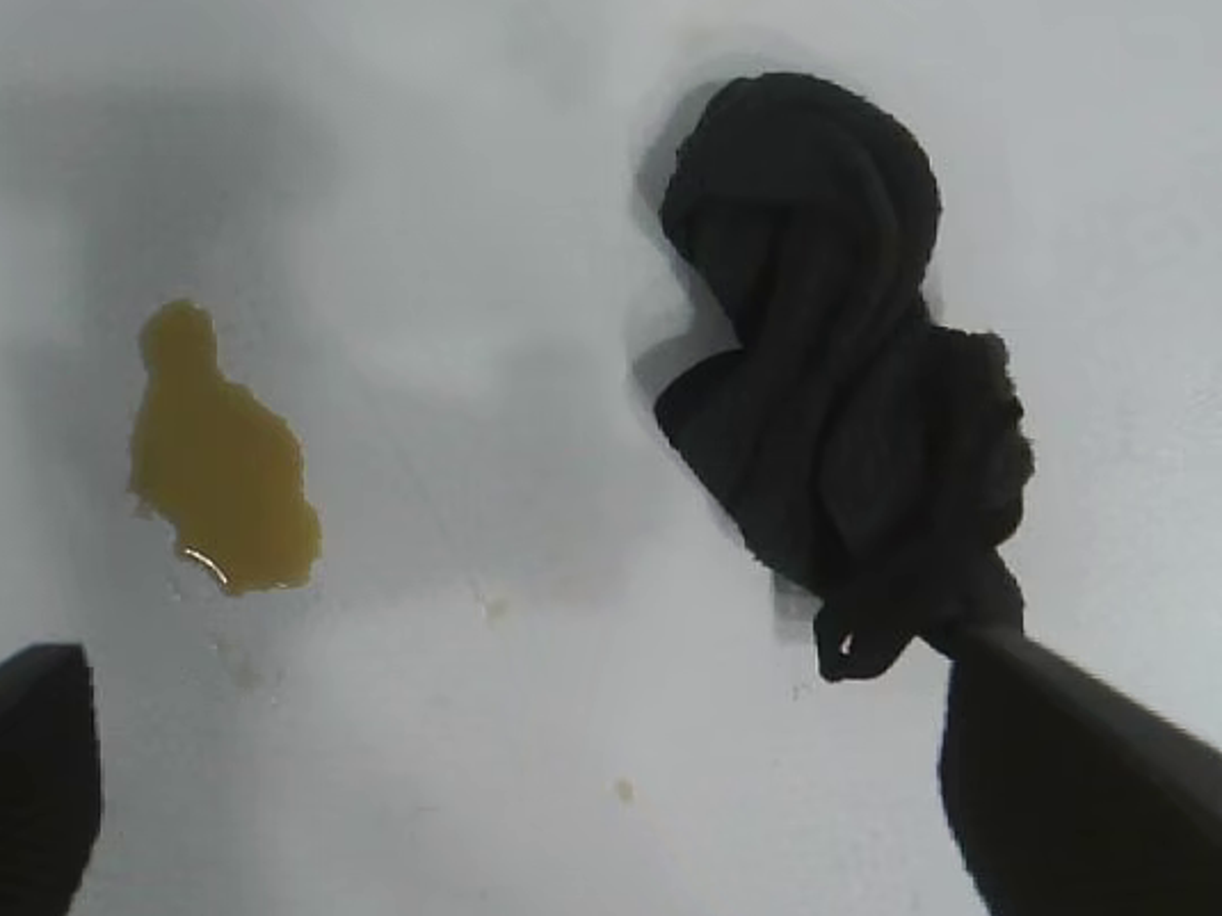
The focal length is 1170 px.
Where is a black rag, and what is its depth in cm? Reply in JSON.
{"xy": [859, 442], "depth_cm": 22.8}
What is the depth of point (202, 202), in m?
0.294
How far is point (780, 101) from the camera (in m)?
0.240
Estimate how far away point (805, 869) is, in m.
0.263
